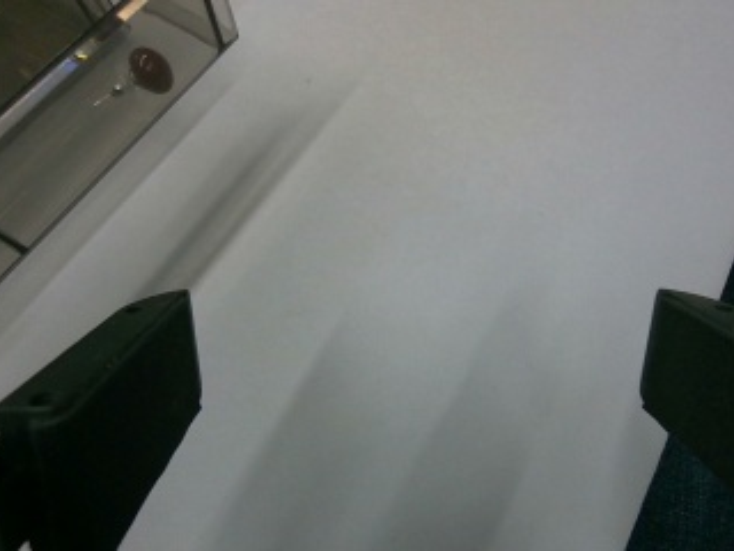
Question: Need depth of the spot at column 186, row 65 from the camera. Measure in centimetres.
Answer: 13.4

Question: Depth to the point @ column 8, row 113, please. Measure in centimetres.
Answer: 9.7

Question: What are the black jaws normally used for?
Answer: They are used for gripping and holding objects.

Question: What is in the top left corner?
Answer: A clear plastic container or drawer

Question: Camera distance of the spot at column 450, row 471, in centimetres?
Answer: 12.0

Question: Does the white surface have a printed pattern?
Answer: No, it is plain white with only soft grey shadows across it.

